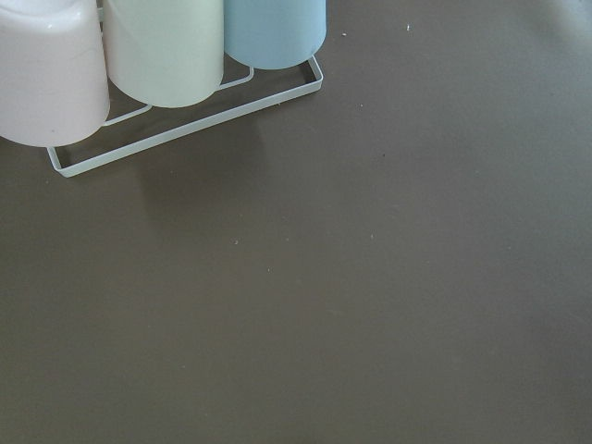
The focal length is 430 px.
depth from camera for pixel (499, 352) The depth of pixel (499, 352) is 13.4 in.
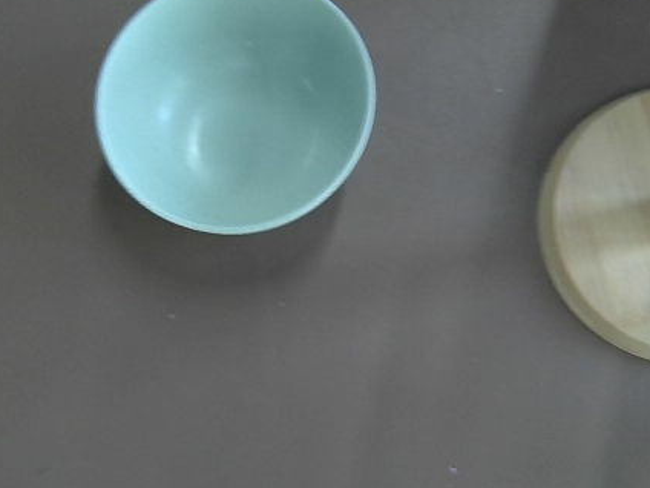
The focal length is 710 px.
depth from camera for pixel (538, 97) The depth of pixel (538, 97) is 15.9 in.
